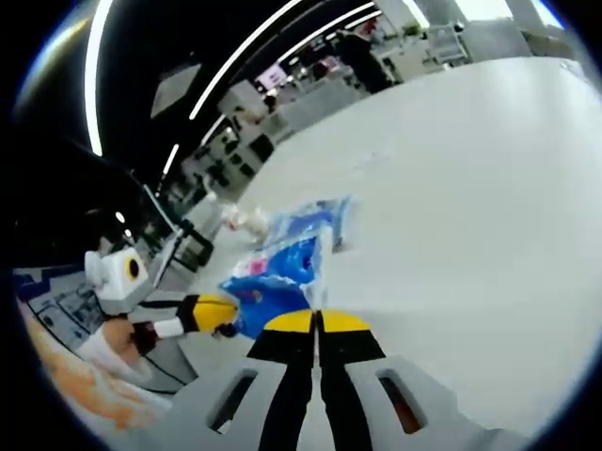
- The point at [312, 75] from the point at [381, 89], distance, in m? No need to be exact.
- 0.99 m
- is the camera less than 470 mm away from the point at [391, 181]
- yes
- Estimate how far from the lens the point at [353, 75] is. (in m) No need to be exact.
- 2.27 m
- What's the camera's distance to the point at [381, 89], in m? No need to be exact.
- 2.14 m
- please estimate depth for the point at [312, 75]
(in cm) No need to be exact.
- 233 cm
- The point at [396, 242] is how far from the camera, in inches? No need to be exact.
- 10 in
